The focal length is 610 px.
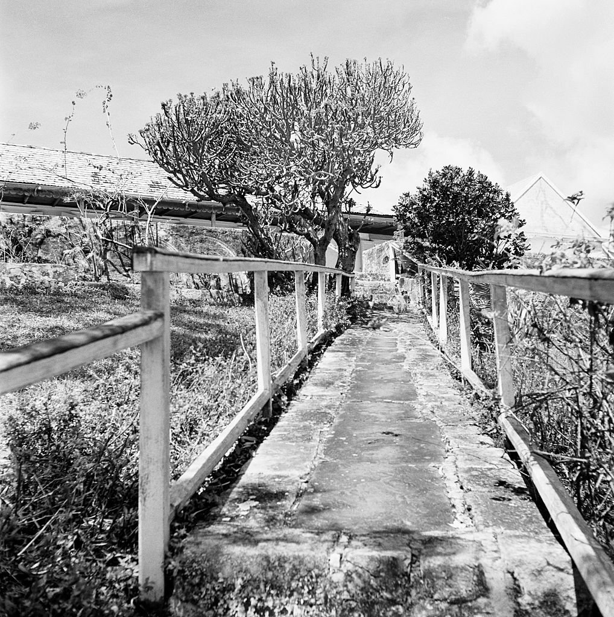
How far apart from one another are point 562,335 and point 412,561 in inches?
47.4

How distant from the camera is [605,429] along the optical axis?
2117mm

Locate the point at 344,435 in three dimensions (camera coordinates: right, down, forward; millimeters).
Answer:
(219, 739, 3553)

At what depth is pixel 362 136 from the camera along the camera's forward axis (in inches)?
577

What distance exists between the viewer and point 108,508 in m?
2.39

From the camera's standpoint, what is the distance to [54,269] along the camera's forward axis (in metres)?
12.0

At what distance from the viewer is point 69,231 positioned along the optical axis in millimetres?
12914

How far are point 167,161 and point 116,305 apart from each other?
642 cm

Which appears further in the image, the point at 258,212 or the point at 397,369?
the point at 258,212

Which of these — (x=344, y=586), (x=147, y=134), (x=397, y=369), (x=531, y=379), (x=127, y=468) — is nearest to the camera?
(x=344, y=586)

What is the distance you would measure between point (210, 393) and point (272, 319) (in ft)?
12.1

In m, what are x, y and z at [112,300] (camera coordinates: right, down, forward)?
(-3.42, -0.13, 10.73)

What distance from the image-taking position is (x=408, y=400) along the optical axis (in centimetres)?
442

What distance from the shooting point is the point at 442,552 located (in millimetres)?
2014

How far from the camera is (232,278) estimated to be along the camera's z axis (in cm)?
1337

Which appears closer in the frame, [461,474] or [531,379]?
[461,474]

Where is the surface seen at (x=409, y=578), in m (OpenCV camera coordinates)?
(0.33, 0.85, 1.93)

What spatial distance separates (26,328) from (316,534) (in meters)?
6.78

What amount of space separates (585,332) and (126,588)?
1.99m

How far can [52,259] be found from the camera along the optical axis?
1303 centimetres

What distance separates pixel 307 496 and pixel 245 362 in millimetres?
2624

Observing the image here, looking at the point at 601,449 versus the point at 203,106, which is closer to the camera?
the point at 601,449

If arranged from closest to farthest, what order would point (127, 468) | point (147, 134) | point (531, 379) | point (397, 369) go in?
point (127, 468), point (531, 379), point (397, 369), point (147, 134)
